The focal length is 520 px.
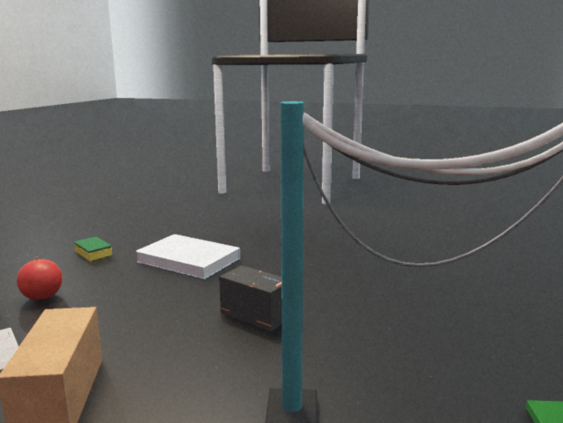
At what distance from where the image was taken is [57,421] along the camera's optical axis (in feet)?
2.126

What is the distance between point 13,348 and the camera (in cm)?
82.6

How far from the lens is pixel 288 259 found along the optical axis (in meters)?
0.624

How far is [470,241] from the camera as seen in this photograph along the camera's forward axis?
134.3 cm

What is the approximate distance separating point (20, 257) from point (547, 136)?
1153 mm

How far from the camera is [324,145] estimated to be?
1639 mm

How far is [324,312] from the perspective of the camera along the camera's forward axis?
0.980 m

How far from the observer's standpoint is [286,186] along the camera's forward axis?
0.599m

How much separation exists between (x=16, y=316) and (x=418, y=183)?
4.685 ft

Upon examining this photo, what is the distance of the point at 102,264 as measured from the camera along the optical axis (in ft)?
3.951

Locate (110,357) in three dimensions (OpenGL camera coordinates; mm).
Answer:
(-274, -233, -833)

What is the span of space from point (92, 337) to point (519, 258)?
0.955 metres

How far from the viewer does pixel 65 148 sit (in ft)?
9.005

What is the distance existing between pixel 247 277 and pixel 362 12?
1266 mm

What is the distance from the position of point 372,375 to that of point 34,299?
66.1 cm

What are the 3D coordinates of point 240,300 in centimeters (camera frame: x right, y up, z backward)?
(-7.3, -16.0, -93.7)

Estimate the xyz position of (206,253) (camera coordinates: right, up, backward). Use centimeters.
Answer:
(-17.2, -9.6, -119.7)
